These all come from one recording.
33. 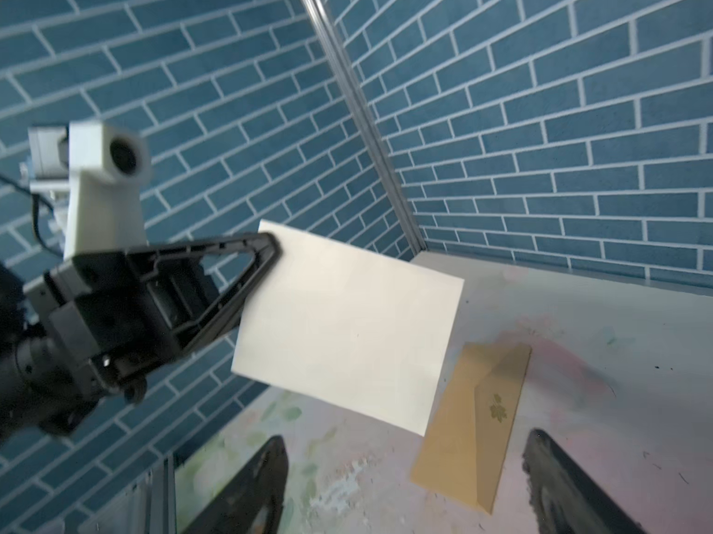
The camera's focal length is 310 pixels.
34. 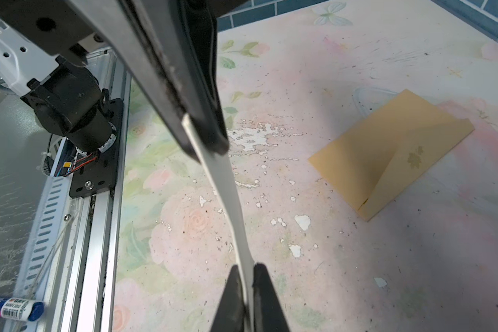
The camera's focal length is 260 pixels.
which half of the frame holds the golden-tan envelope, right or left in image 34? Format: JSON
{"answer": "right"}

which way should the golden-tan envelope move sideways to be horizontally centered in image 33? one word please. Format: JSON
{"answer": "left"}

